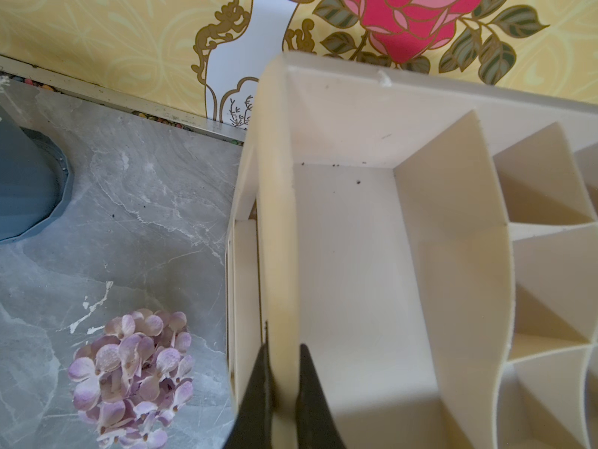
Q1. The spot at column 46, row 208 further away than the spot at column 89, row 381? Return a boolean.
A1. true

Q2. depth from camera for the spot at column 77, row 225
Round it. Don't use digits.
A2. twenty-eight centimetres

Q3. Find out if the spot at column 175, row 77 is farther than 62 centimetres from the camera
Return a boolean.
A3. false

Q4. Check: the spot at column 121, row 313 nearer than 10 centimetres to camera? Return a boolean.
A4. false

Q5. Taking depth into account, what's the distance between the spot at column 89, row 381 and the spot at column 412, row 34? Round it. Don't use digits.
A5. forty centimetres

Q6. The spot at column 139, row 41 — depth? Round it. Don't use digits.
A6. twenty-eight centimetres

